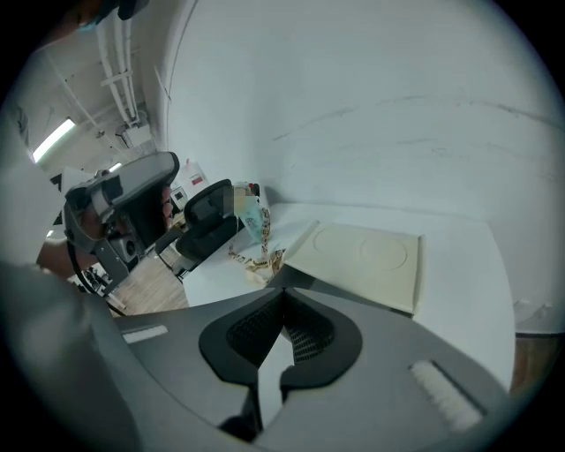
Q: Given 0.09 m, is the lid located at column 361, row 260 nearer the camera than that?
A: nope
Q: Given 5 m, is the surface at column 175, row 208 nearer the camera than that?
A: yep
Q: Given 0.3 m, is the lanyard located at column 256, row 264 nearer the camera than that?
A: nope
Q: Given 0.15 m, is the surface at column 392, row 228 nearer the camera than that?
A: nope
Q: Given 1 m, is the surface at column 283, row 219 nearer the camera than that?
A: yep
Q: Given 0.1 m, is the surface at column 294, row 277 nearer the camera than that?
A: nope
